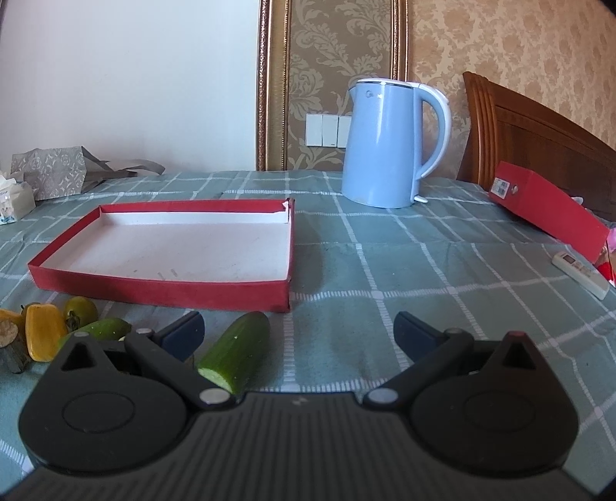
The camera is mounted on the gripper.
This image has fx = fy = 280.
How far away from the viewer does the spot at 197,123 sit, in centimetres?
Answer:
Around 77.8 centimetres.
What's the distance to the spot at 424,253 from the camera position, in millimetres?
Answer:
That's 352 millimetres.
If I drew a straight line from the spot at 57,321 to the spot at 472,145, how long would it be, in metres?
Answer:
Roughly 1.014 metres.
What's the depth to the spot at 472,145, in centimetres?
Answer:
Depth: 74.7 centimetres.
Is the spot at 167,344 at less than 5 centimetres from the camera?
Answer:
No
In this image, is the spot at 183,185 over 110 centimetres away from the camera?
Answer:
No
